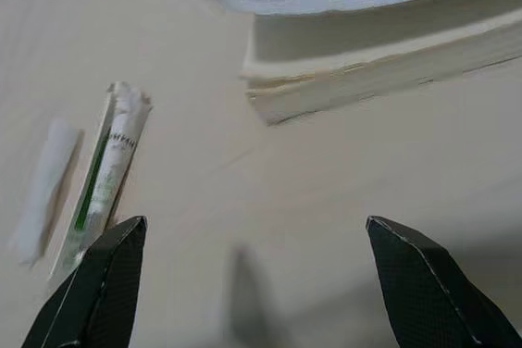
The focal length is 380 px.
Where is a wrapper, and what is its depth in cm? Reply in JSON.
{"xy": [45, 190], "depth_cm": 27.4}
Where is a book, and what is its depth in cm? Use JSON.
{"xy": [374, 46], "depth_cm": 15.3}
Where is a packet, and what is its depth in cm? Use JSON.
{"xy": [106, 179], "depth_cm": 23.8}
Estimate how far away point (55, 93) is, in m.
0.338
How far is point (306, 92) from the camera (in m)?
0.173
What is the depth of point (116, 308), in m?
0.080
